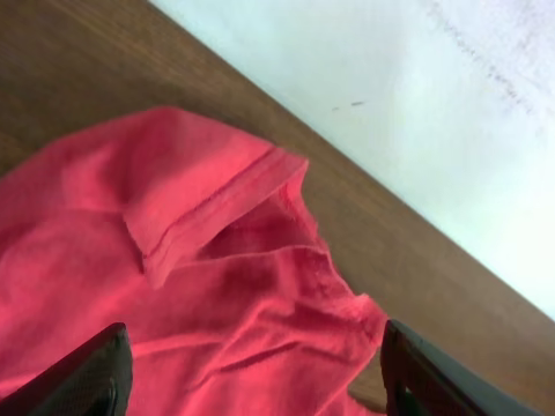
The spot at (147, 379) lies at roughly 0.14 m from the camera.
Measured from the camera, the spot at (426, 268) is 0.28 m away.
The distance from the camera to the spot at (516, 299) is 0.38 m.
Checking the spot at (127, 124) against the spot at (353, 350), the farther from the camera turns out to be the spot at (353, 350).
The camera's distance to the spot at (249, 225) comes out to 0.16 m.
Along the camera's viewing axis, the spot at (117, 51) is 0.15 m out.
